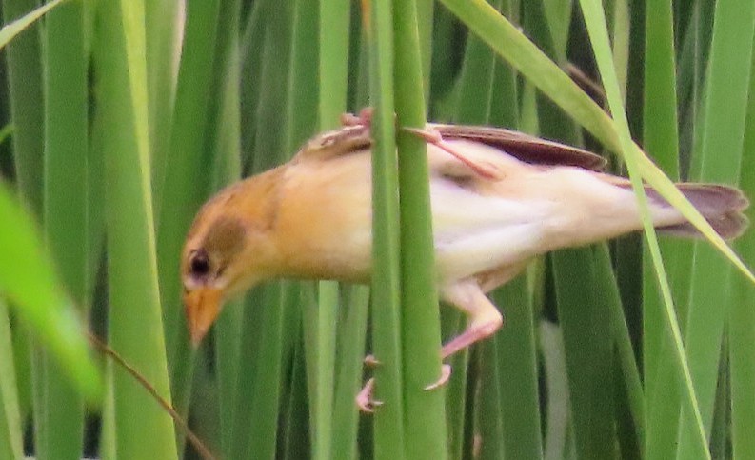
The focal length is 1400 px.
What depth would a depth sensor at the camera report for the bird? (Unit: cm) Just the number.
34.5

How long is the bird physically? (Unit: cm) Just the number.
13.7

